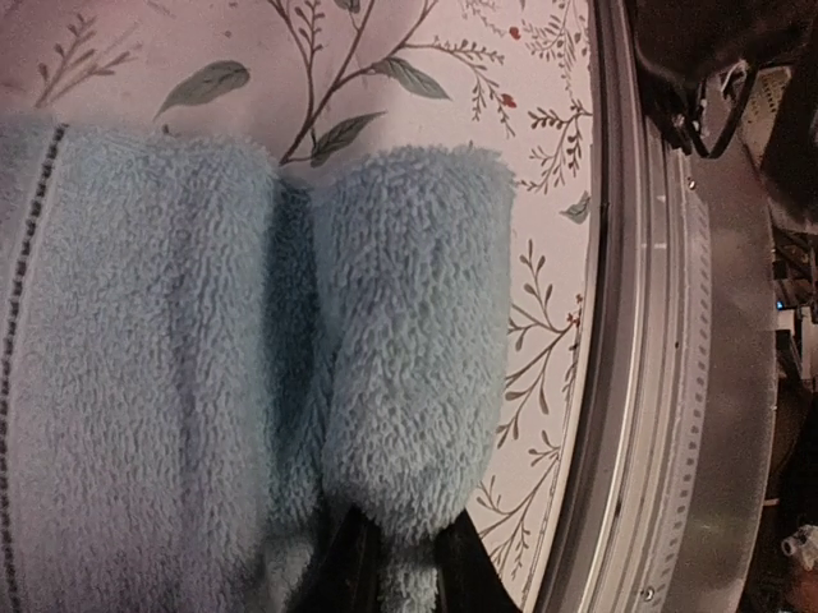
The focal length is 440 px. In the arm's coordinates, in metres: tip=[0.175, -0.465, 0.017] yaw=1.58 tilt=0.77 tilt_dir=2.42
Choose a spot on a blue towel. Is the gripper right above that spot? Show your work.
Blue towel: at (248, 351)
Spot straight below the gripper: (406, 520)
Offset right in the image ≈ -0.036 m
Offset up in the image ≈ 0.040 m
Image right, in the arm's axes = (cos(yaw), sin(yaw)) = (cos(1.58), sin(1.58)) = (-0.009, 1.000)
Image up, in the arm's axes = (-sin(yaw), cos(yaw)) = (-1.000, -0.009)
Move = offset right × image right + offset up × image up = -0.036 × (-0.009, 1.000) + 0.040 × (-1.000, -0.009) = (-0.040, -0.036) m
Goal = tip + move = (0.175, -0.465) + (-0.040, -0.036) = (0.135, -0.501) m
Distance to move = √((-0.040)² + (-0.036)²) = 0.054 m
Lined up (within 0.02 m)? 0.054 ≥ 0.02, so no
